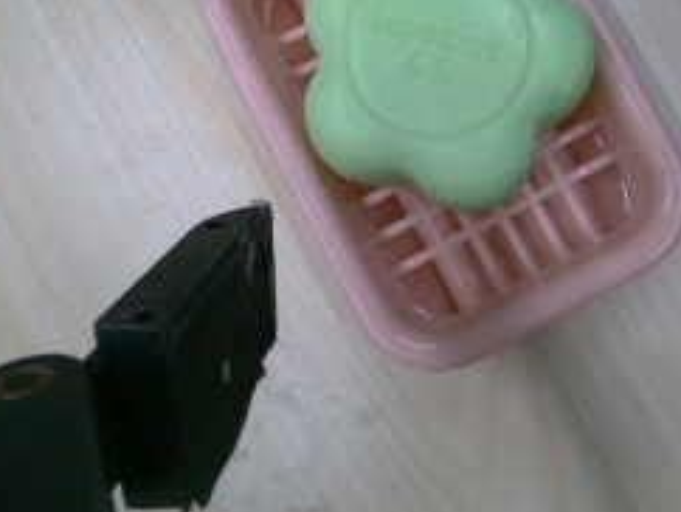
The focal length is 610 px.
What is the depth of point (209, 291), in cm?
7.3
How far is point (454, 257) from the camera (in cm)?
15.7
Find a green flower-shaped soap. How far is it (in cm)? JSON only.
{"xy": [448, 57], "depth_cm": 12.3}
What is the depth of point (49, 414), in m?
0.058
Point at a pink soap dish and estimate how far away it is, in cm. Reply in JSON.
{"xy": [614, 226], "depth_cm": 15.2}
